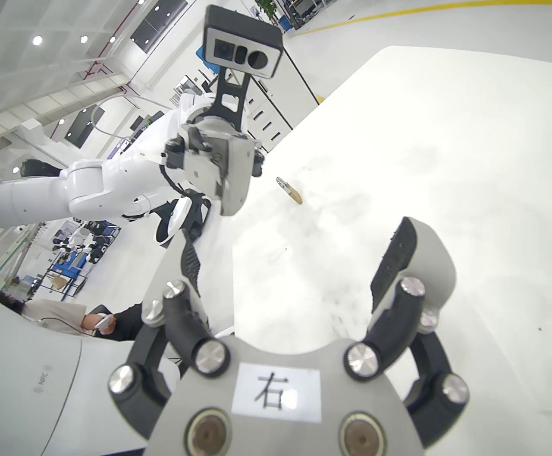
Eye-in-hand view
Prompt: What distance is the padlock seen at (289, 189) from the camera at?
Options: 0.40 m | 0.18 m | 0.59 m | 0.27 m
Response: 0.40 m

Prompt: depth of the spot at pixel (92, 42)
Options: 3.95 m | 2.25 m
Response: 3.95 m

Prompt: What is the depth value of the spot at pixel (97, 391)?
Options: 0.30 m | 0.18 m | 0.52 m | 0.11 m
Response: 0.30 m

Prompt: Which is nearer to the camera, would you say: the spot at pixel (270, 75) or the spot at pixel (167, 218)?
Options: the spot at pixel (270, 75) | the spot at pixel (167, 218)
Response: the spot at pixel (270, 75)

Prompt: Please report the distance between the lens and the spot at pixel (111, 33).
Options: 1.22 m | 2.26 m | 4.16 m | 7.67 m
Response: 4.16 m

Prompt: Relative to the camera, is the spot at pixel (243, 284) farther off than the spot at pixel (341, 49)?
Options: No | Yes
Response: No

